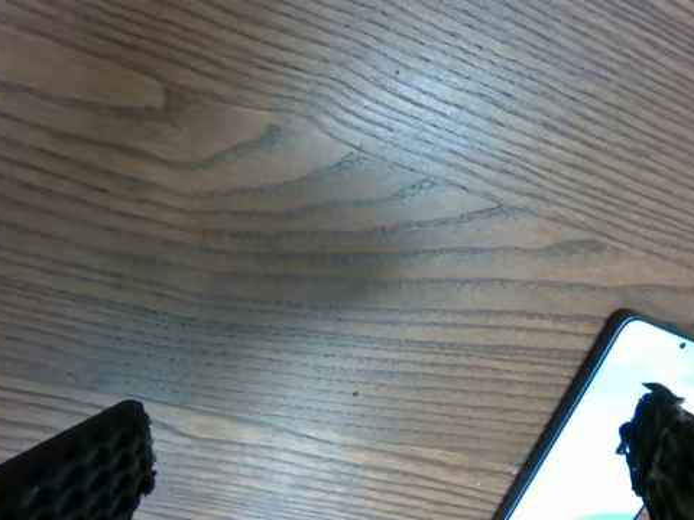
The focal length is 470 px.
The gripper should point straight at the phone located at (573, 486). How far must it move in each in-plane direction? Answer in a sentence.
To aim the arm at the phone located at (573, 486), jog it 10.1 cm right and 13.9 cm down.
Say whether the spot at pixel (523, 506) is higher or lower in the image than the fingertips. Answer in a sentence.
The spot at pixel (523, 506) is lower in the image.
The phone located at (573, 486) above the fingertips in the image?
No.
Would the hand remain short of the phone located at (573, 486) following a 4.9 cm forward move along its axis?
yes
